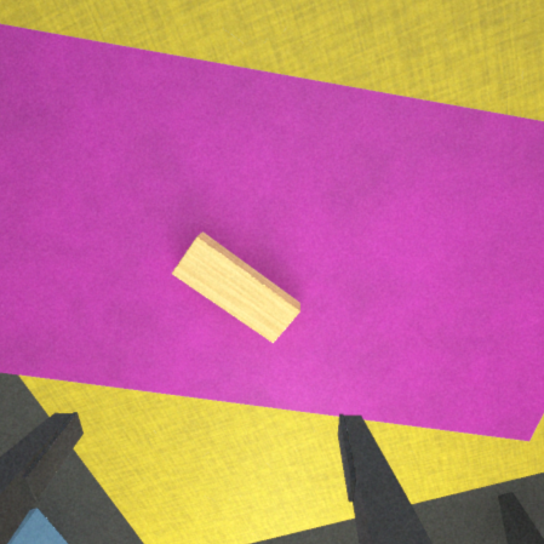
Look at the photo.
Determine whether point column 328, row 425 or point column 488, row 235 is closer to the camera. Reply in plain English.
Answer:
Closer: point column 488, row 235
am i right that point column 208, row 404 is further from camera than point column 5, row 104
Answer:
Yes.
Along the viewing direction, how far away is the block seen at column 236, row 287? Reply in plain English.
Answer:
It's about 270 mm away.
